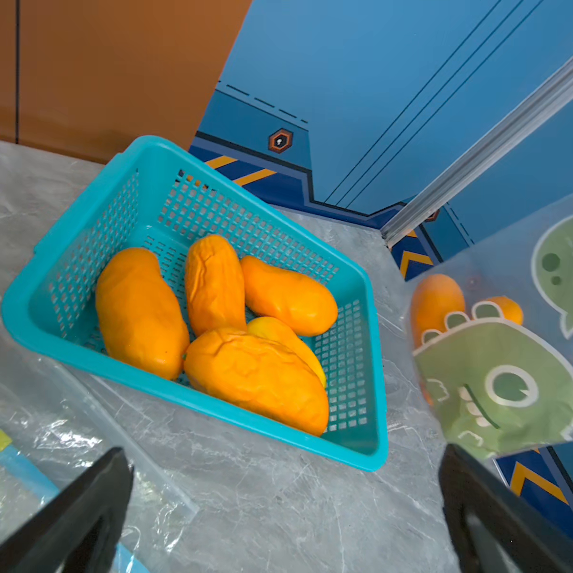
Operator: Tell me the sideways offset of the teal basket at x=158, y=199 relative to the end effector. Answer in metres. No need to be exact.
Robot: Estimate: 0.16 m left.
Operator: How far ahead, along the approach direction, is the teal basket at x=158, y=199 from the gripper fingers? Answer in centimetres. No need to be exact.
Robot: 34 cm from the fingertips.
